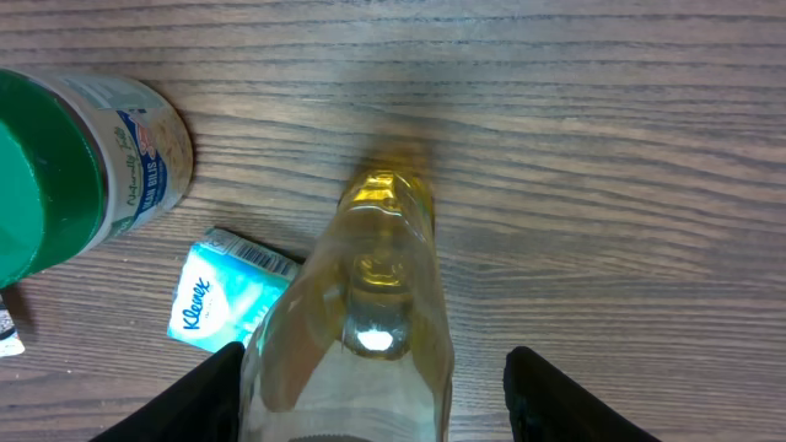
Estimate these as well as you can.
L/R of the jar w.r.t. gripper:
left
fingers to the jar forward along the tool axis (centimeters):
5
